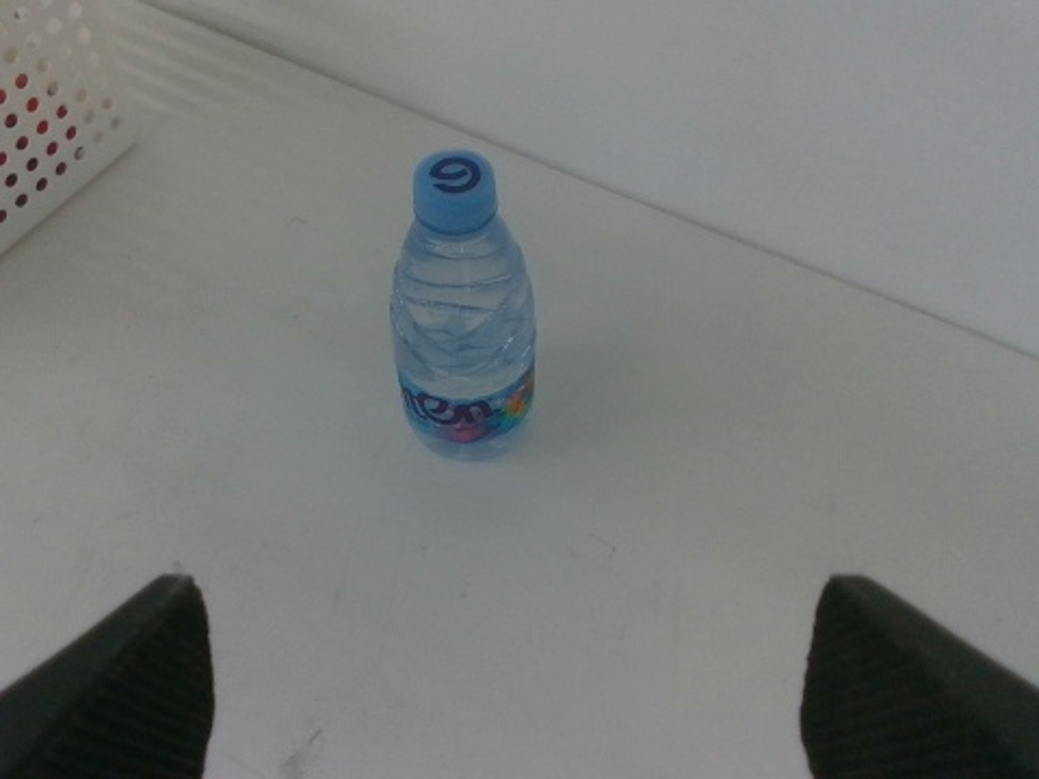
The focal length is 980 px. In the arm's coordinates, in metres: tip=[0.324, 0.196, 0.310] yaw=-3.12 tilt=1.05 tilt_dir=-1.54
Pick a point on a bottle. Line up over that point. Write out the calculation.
Bottle: at (466, 314)
Going straight down, the gripper lands: below the picture
Offset right in the picture: about -0.006 m
Offset up in the picture: about 0.226 m
Picture right, in the arm's axes = (cos(yaw), sin(yaw)) = (cos(-3.12), sin(-3.12)) = (-1.000, -0.022)
Picture up, in the arm's axes = (-sin(yaw), cos(yaw)) = (0.022, -1.000)
Move = offset right * picture right + offset up * picture up = -0.006 * (-1.000, -0.022) + 0.226 * (0.022, -1.000) = (0.011, -0.226) m
Target = tip + move = (0.324, 0.196) + (0.011, -0.226) = (0.335, -0.030) m
Distance to move = sqrt(0.011^2 + (-0.226)^2) = 0.226 m
Lined up already (within 0.02 m)? 0.226 >= 0.02, so no
